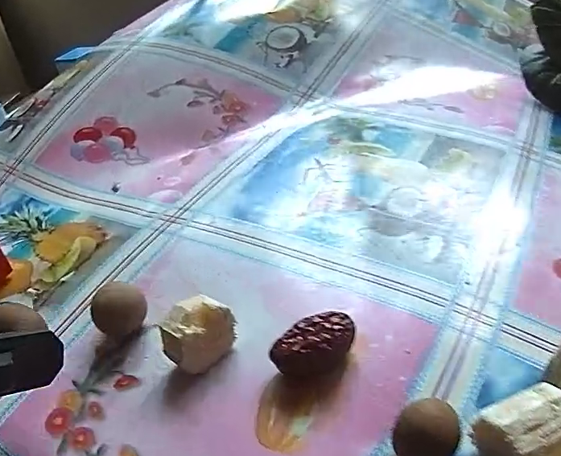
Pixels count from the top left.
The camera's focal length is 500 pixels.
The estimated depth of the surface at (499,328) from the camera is 6.8 in.
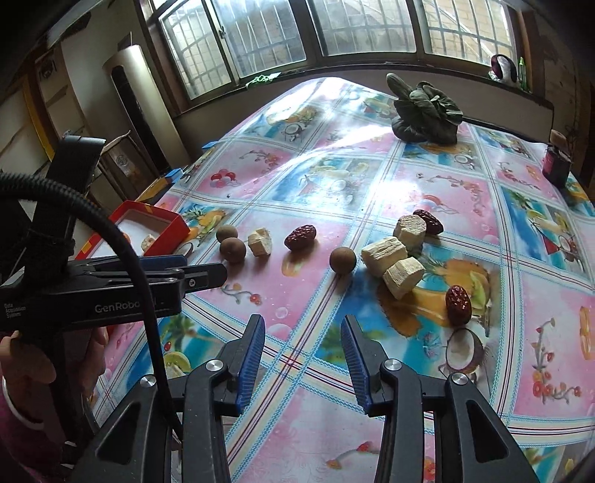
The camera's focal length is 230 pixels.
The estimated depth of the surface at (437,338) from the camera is 5.1 in.
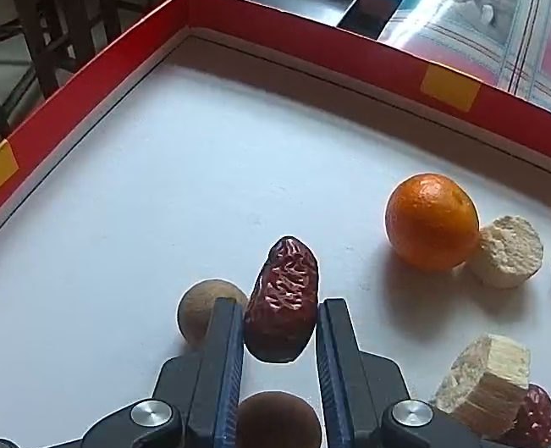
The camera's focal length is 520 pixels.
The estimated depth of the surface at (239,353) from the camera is 4.1 in.
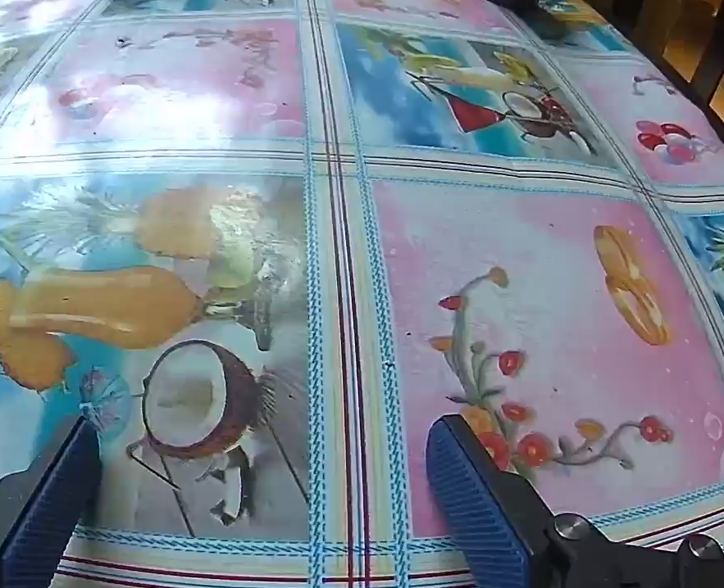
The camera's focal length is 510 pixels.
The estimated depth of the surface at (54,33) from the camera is 9.4 in.
